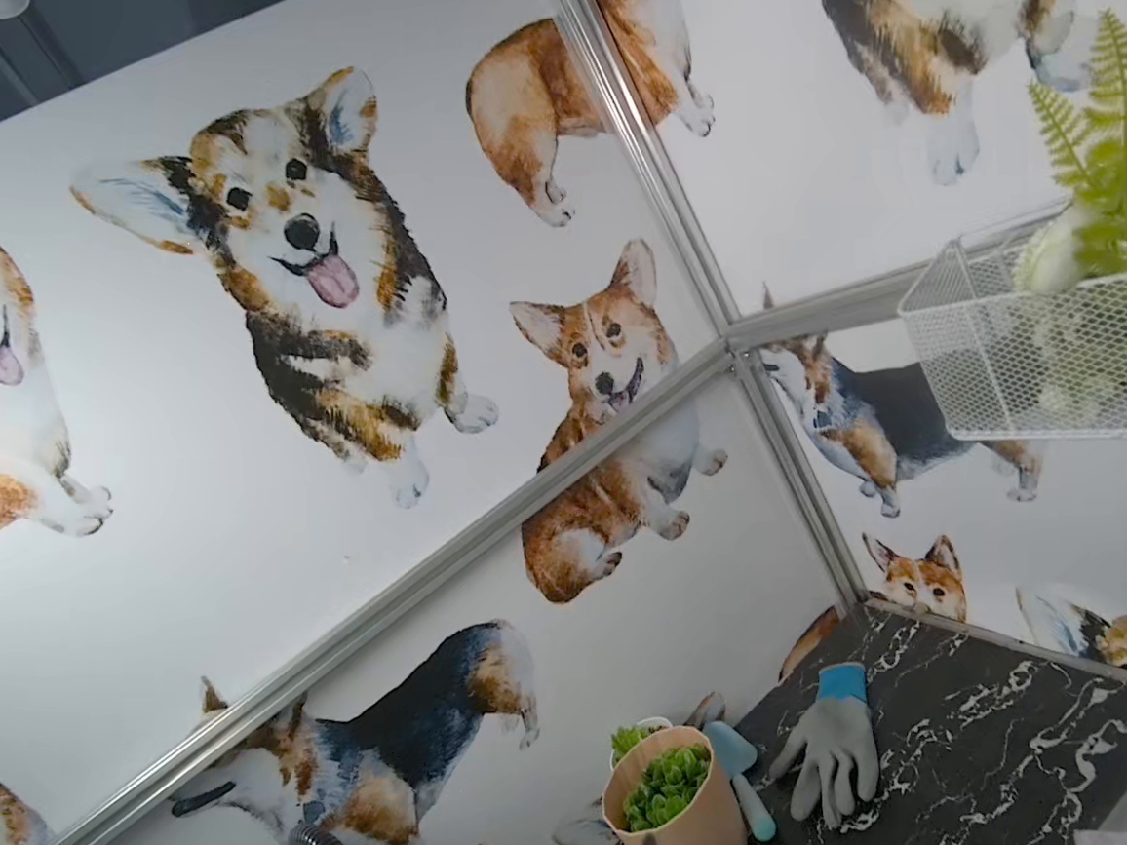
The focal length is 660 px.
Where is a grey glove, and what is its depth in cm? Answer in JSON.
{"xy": [832, 737], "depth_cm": 76.9}
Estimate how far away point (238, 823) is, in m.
0.704
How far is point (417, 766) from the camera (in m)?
0.780
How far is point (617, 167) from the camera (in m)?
0.819
